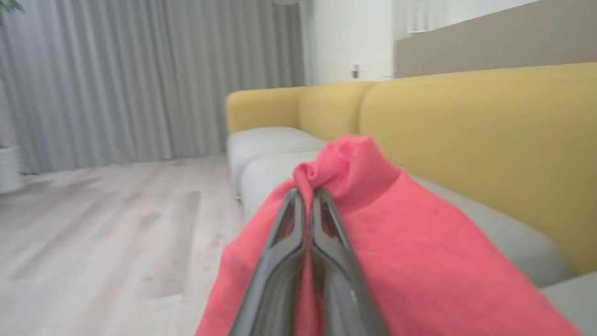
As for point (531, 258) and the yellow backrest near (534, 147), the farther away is the yellow backrest near (534, 147).
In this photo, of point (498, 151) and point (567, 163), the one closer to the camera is point (567, 163).
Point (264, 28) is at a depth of 3416 millimetres.
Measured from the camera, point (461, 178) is 906 millimetres away.
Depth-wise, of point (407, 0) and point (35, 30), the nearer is point (407, 0).
